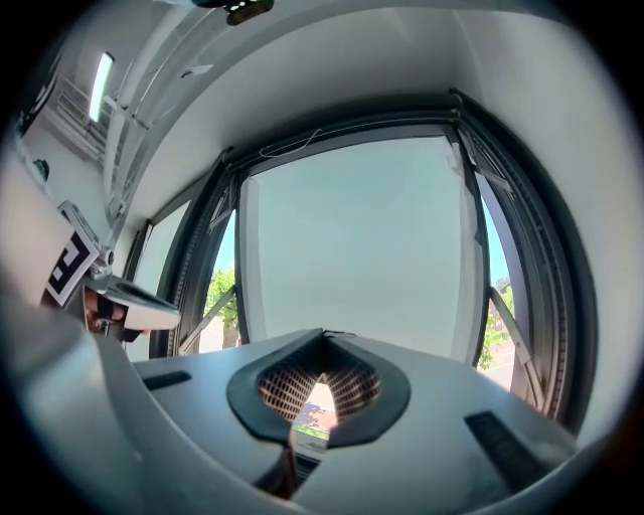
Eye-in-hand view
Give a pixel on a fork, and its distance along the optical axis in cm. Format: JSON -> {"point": null, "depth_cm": null}
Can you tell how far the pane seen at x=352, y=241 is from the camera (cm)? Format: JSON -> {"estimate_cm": 42.2}
